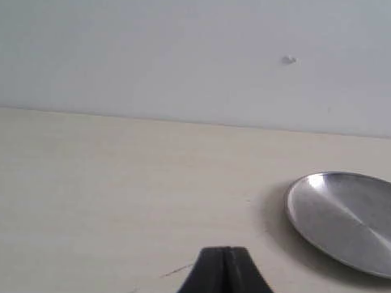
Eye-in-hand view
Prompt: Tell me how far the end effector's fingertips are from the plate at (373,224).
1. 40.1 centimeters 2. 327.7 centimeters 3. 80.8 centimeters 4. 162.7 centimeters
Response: 1

